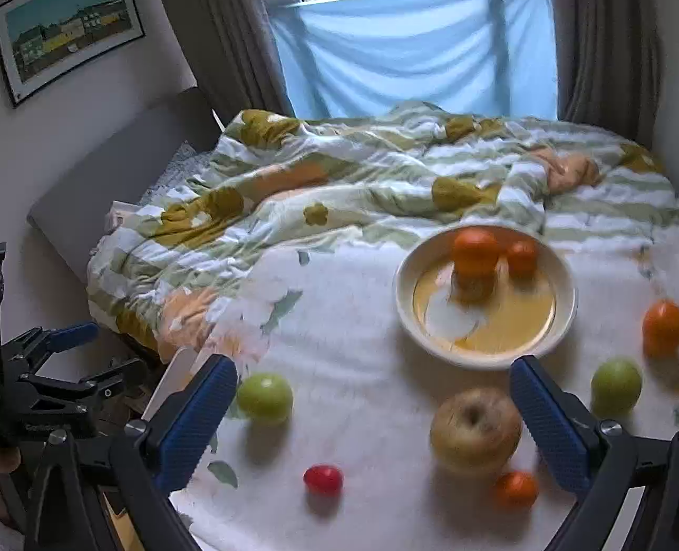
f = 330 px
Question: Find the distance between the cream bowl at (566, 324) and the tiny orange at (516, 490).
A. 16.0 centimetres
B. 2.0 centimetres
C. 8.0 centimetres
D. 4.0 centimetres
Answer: A. 16.0 centimetres

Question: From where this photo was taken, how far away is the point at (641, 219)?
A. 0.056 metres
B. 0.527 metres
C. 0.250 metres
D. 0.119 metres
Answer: B. 0.527 metres

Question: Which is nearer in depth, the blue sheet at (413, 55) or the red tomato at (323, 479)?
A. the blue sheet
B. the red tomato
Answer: B. the red tomato

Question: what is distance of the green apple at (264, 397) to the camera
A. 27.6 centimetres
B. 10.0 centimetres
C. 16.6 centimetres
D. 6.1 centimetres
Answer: A. 27.6 centimetres

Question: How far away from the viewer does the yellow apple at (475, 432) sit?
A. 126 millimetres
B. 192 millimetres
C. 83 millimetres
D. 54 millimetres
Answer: B. 192 millimetres

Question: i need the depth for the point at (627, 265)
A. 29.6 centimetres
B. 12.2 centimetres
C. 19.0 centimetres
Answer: A. 29.6 centimetres

